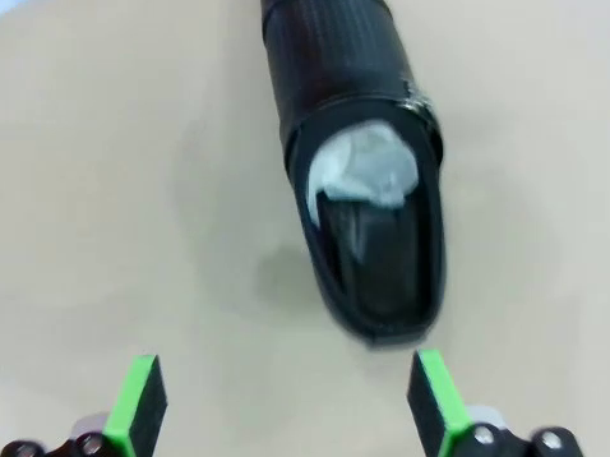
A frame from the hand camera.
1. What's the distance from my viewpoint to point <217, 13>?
Approximately 300 mm
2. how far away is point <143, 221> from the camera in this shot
Approximately 311 mm
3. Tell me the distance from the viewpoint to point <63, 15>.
Approximately 308 mm
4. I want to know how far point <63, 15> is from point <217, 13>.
Approximately 132 mm
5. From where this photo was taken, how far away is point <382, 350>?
Approximately 305 mm
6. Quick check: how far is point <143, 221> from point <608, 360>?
Approximately 365 mm
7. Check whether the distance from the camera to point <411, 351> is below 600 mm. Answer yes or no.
Yes
